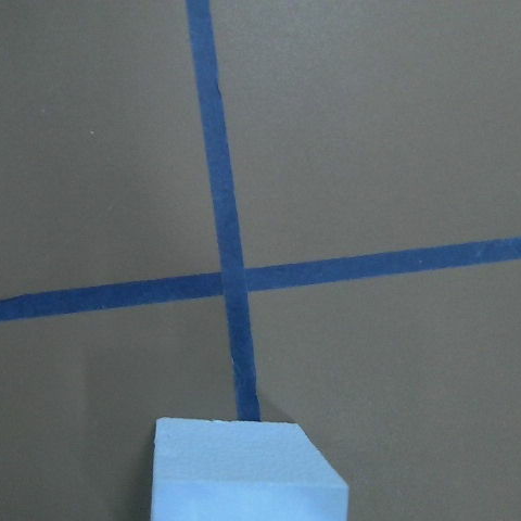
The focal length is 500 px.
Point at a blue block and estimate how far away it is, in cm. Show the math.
Location: (218, 471)
Edges: (153, 469), (332, 469)
Size in pixels = 332 - 153 = 179 px
Physical size ~ 5.7 cm
Depth = focal length * physical size / size in pixels = 500 * 5.7 / 179 = 15.9 cm
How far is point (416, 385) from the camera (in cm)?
21.7
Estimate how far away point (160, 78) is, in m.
0.209
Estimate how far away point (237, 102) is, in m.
0.211
